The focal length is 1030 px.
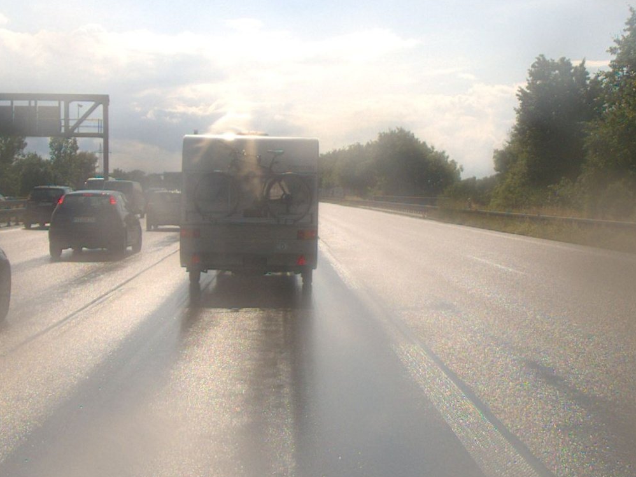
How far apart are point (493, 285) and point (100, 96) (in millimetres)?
59596

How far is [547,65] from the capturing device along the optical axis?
5658 cm

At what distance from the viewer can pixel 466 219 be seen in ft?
185

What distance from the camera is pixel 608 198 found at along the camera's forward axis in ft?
132

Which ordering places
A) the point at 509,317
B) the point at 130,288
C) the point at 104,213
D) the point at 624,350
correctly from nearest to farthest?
the point at 624,350 → the point at 509,317 → the point at 130,288 → the point at 104,213

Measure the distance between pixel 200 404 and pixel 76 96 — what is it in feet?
224

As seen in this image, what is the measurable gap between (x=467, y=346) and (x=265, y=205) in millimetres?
5701

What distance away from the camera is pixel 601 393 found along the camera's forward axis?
26.2ft

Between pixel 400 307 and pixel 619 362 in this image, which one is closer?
pixel 619 362

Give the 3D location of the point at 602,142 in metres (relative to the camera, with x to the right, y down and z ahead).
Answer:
(12.10, -3.89, 43.81)

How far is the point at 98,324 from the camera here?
38.8ft

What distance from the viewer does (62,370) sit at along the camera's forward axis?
8.83 m

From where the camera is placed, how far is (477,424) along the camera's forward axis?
692cm

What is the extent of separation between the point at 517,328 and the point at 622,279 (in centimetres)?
763

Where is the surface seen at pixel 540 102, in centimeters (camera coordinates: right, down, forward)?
(1197, -695, 5526)

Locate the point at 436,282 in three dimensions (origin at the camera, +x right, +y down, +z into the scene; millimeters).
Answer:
(2073, 724, 18105)

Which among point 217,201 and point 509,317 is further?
point 217,201

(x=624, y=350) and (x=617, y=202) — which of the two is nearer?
(x=624, y=350)

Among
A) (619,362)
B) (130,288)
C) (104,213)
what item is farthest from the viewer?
(104,213)

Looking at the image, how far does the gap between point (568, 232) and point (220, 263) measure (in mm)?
23399

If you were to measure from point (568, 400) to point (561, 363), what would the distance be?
70.7 inches

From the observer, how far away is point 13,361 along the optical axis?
9.32 m

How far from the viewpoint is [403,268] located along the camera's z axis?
21209mm
